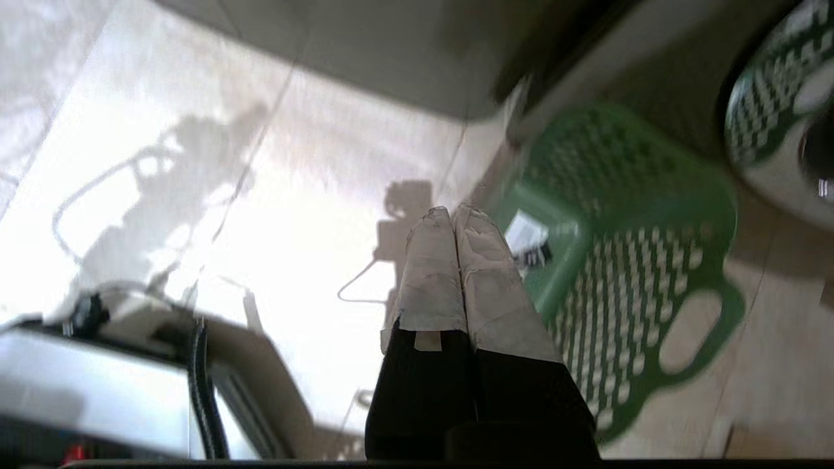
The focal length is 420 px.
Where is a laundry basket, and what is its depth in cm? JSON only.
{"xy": [629, 202], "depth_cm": 67.5}
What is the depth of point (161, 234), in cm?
74.6
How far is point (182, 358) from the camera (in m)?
0.510
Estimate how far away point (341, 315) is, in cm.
76.7
